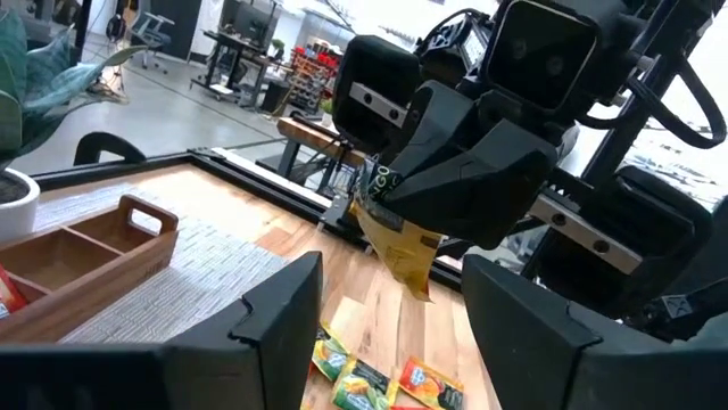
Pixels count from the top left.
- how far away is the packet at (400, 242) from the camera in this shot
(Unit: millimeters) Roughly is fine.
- ~139 millimetres
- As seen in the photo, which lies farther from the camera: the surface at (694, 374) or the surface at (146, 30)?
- The surface at (146, 30)
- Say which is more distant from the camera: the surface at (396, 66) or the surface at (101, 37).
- The surface at (101, 37)
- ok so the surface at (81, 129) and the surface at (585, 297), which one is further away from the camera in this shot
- The surface at (81, 129)
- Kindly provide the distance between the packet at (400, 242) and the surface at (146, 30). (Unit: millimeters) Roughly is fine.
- ~5905 millimetres
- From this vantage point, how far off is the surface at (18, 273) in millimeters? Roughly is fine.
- ~326 millimetres
